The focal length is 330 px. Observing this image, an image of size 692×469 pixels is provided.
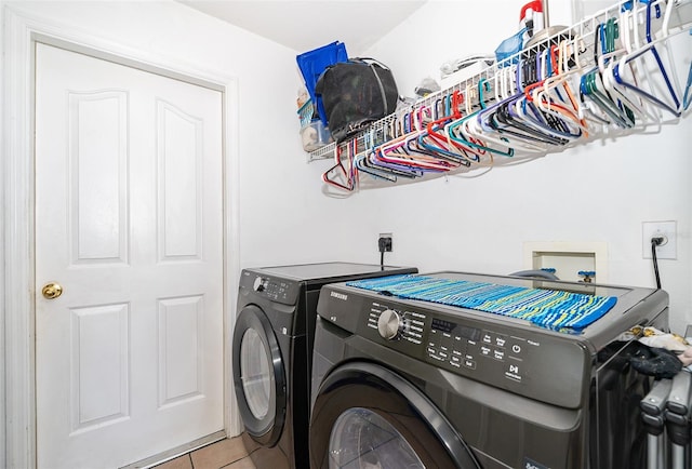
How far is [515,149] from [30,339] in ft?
6.97

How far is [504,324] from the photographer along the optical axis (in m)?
0.58

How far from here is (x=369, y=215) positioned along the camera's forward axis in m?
2.12

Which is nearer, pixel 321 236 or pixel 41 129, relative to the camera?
pixel 41 129

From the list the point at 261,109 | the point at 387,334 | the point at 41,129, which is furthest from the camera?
the point at 261,109

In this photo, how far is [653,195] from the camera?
1019 mm

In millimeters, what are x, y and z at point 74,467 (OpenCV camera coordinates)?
(-1242, 1065, 1519)

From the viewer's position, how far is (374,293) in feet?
2.97

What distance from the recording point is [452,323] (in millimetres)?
649

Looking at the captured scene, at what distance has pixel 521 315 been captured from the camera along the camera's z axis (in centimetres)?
65

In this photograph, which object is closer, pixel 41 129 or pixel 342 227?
pixel 41 129

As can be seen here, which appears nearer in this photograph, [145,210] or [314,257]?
[145,210]

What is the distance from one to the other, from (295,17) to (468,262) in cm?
160

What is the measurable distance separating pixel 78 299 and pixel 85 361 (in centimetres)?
29

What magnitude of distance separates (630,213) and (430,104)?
30.8 inches

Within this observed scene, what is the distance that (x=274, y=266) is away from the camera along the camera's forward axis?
6.49 feet

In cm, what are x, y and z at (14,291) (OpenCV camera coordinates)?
(-134, 23, 135)

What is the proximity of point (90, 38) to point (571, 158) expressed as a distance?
2.09 m

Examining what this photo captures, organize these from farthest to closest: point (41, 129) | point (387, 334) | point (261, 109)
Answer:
point (261, 109)
point (41, 129)
point (387, 334)

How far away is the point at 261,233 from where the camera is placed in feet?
6.47

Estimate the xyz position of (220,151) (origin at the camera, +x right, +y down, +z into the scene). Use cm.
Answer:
(-74, -48, 194)

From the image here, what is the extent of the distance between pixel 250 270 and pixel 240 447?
97cm

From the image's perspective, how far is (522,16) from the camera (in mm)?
1142
